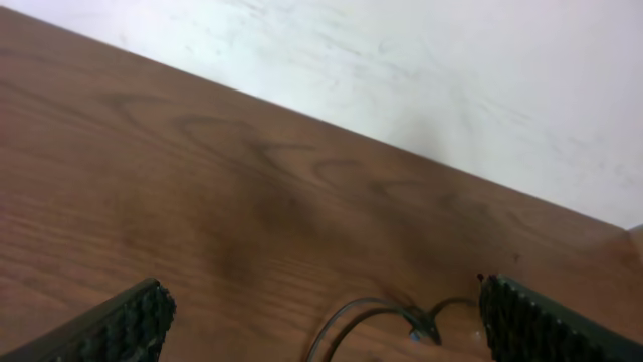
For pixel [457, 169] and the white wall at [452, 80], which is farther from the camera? Pixel [457, 169]
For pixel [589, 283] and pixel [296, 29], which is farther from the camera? Pixel [589, 283]
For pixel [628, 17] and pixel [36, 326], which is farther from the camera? Pixel [628, 17]
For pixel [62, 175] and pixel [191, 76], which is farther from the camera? Pixel [191, 76]
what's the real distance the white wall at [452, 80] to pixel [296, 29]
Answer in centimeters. 23.9 cm
